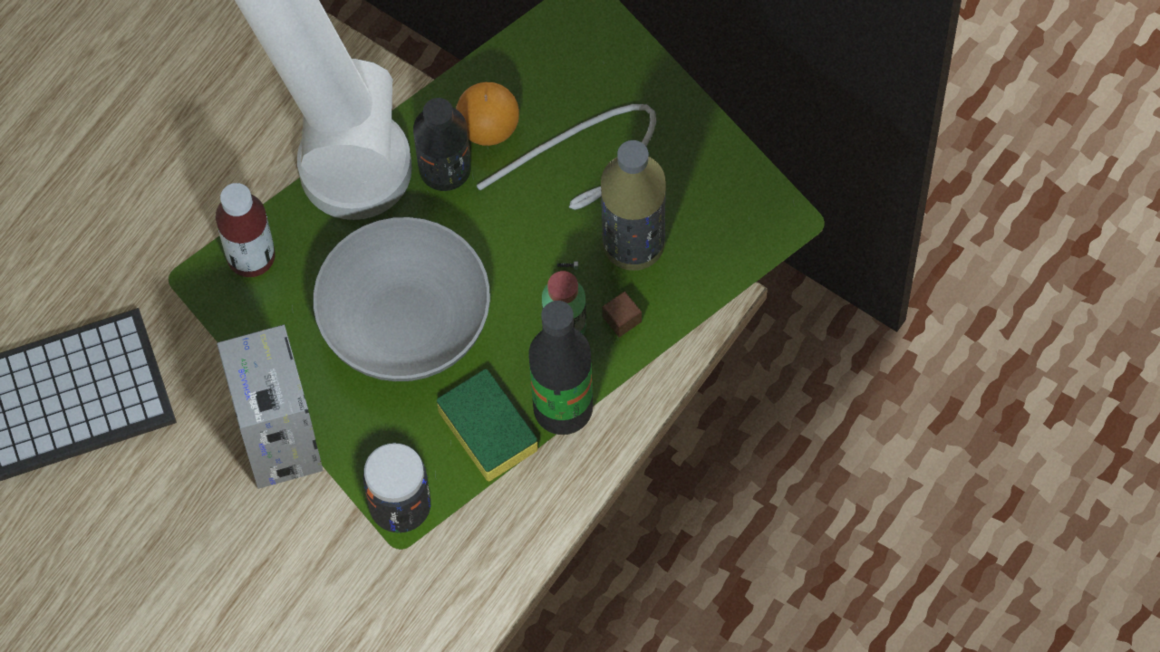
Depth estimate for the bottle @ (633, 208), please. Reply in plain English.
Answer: From where the picture was taken, the bottle @ (633, 208) is about 10.9 feet away.
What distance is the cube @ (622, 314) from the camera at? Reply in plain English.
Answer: From the look of it, the cube @ (622, 314) is 11.2 feet from the camera.
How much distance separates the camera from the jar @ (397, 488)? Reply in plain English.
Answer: The photo places the jar @ (397, 488) at a depth of 10.7 feet.
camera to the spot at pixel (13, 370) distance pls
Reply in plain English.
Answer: The distance between the lens and the spot at pixel (13, 370) is 11.2 feet.
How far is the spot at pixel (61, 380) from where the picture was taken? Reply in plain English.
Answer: Seen from the camera, the spot at pixel (61, 380) lies at a depth of 11.2 feet.
